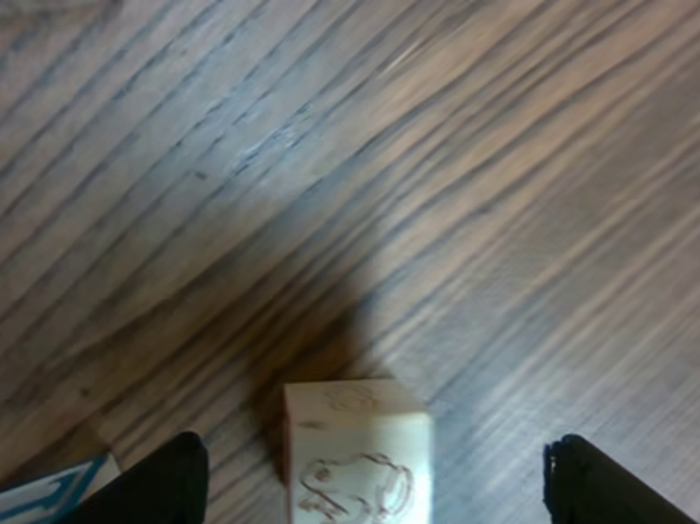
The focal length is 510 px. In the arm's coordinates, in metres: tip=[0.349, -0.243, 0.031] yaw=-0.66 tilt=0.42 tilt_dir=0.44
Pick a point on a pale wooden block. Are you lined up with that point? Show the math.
Pale wooden block: pixel (359, 484)
Where the gripper would land: (359, 438)
Error right in the picture: about -0.001 m
Error up in the picture: about -0.011 m
Picture right, in the arm's axes = (cos(yaw), sin(yaw)) = (cos(-0.66), sin(-0.66)) = (0.790, -0.613)
Picture up, in the arm's axes = (-sin(yaw), cos(yaw)) = (0.613, 0.790)
Move = error right * picture right + error up * picture up = -0.001 * (0.790, -0.613) + (-0.011) * (0.613, 0.790) = (-0.008, -0.008) m
Goal = tip + move = (0.349, -0.243) + (-0.008, -0.008) = (0.341, -0.251) m
Length of the move = sqrt((-0.008)^2 + (-0.008)^2) = 0.011 m
Lined up (within 0.02 m)? 0.011 < 0.02, so yes
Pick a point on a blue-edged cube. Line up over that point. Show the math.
Blue-edged cube: pixel (14, 507)
Where the gripper would land: (359, 438)
Error right in the picture: about -0.074 m
Error up in the picture: about -0.018 m
Picture right, in the arm's axes = (cos(yaw), sin(yaw)) = (cos(-0.66), sin(-0.66)) = (0.790, -0.613)
Picture up, in the arm's axes = (-sin(yaw), cos(yaw)) = (0.613, 0.790)
Move = error right * picture right + error up * picture up = -0.074 * (0.790, -0.613) + (-0.018) * (0.613, 0.790) = (-0.069, 0.031) m
Goal = tip + move = (0.349, -0.243) + (-0.069, 0.031) = (0.280, -0.212) m
Length of the move = sqrt((-0.069)^2 + 0.031^2) = 0.076 m
Already lined up (within 0.02 m)? 0.076 >= 0.02, so no
